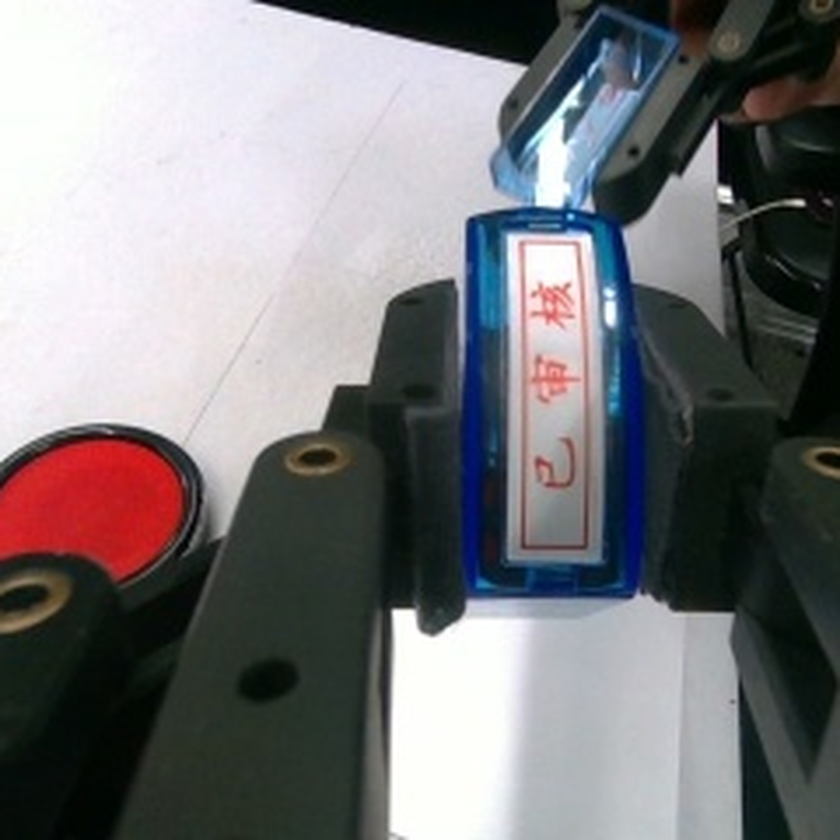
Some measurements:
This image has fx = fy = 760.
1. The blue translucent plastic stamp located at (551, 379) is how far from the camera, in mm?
80 mm
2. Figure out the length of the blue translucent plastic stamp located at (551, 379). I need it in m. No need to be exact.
0.04 m
